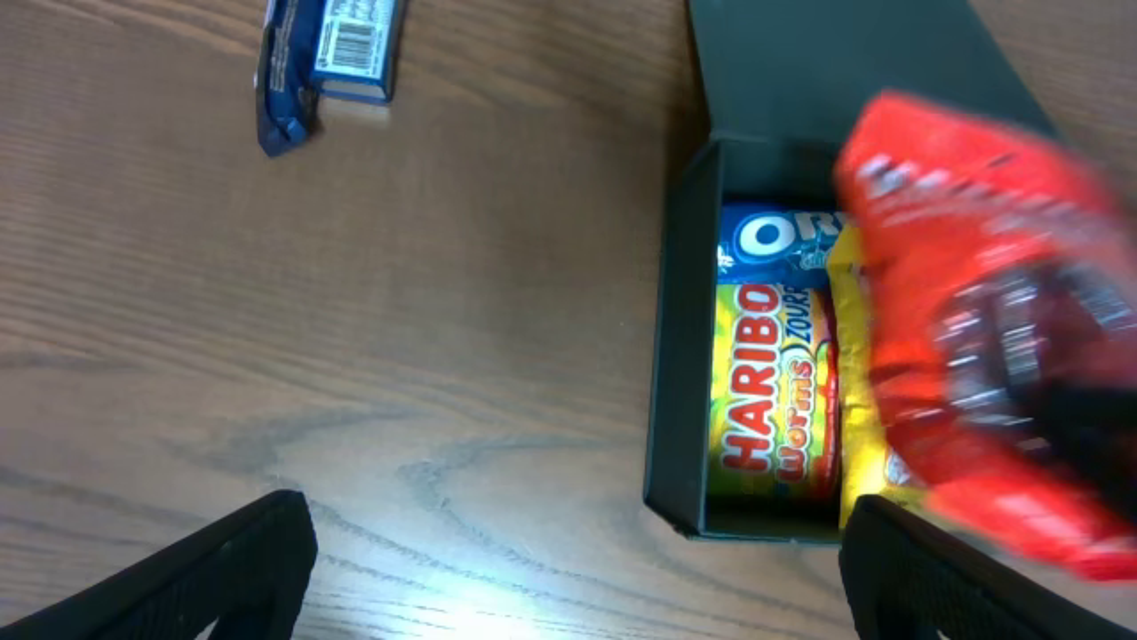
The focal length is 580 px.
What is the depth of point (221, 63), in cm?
32.2
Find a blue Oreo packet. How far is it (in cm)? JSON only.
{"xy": [775, 239], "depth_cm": 30.2}
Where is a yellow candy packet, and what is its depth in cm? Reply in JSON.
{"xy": [878, 473], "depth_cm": 29.0}
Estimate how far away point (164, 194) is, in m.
0.31
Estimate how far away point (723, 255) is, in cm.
30.4
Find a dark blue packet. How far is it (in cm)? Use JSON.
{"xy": [286, 95], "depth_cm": 29.8}
